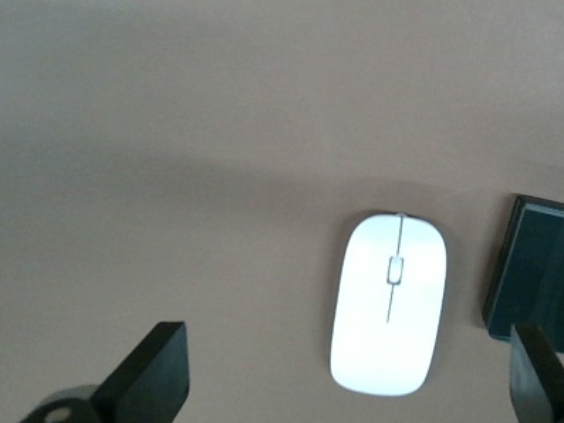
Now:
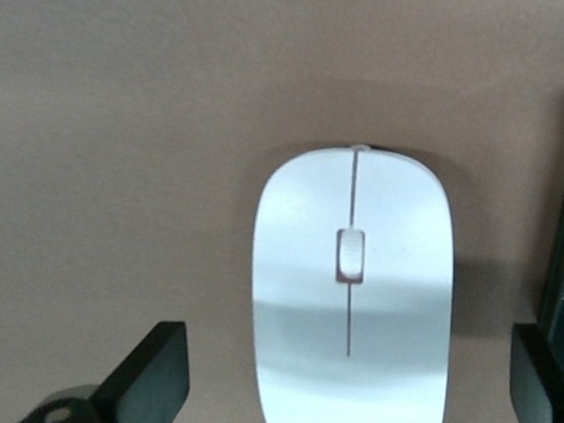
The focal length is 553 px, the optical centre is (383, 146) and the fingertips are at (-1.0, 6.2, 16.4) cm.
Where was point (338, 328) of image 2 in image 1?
[384, 308]
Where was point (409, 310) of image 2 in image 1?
[421, 301]
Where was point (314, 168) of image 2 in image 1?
[380, 223]
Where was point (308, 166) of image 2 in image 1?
[377, 222]
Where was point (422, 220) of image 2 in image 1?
[433, 254]
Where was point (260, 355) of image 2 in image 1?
[338, 321]
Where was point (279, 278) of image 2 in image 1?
[355, 279]
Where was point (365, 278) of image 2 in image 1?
[401, 283]
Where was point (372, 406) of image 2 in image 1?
[393, 355]
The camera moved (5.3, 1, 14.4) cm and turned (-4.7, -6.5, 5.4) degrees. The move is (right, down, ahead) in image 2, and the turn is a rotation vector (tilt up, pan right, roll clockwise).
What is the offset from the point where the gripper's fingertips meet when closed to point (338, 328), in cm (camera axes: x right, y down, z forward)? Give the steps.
In image 1: (384, 308)
Lens distortion: small
With the camera's turn undone = (384, 308) rotated by (4.7, 6.5, -5.4) degrees = (459, 257)
Parallax in x = 459 − 338 = 121 px
Pixels from centre = 459 − 383 = 76 px
Depth = (focal length × move right − pixels from centre × move ahead) / parallax = (553 × 5.3 − 76 × 14.4) / 121 = (2930.9 − 1094.4) / 121 = 1836.5 / 121 = 15.2 cm
Right of the camera = (x − centre x) × depth / focal length = (338 − 383) × 15.2 / 553 = -1.2 cm
Down from the camera = (y − centre y) × depth / focal length = (328 − 146) × 15.2 / 553 = 5.0 cm
Offset = (right, down, depth) − fingertips = (-1.2, 5.0, 15.2) − (-1.0, 6.2, 16.4) = (-0.2, -1.2, -1.2) cm
Would the fingertips close on that exact spot? maybe
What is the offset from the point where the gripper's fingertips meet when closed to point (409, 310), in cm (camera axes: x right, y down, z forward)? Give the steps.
In image 1: (421, 301)
Lens distortion: small
With the camera's turn undone = (421, 301) rotated by (4.7, 6.5, -5.4) degrees = (496, 248)
Parallax in x = 496 − 409 = 87 px
Pixels from centre = 496 − 383 = 113 px
Depth = (focal length × move right − pixels from centre × move ahead) / parallax = (553 × 5.3 − 113 × 14.4) / 87 = (2930.9 − 1627.2) / 87 = 1303.7 / 87 = 15.0 cm
Right of the camera = (x − centre x) × depth / focal length = (409 − 383) × 15.0 / 553 = 0.7 cm
Down from the camera = (y − centre y) × depth / focal length = (310 − 146) × 15.0 / 553 = 4.4 cm
Offset = (right, down, depth) − fingertips = (0.7, 4.4, 15.0) − (-1.0, 6.2, 16.4) = (1.7, -1.8, -1.4) cm
Would the fingertips close on that exact spot? no
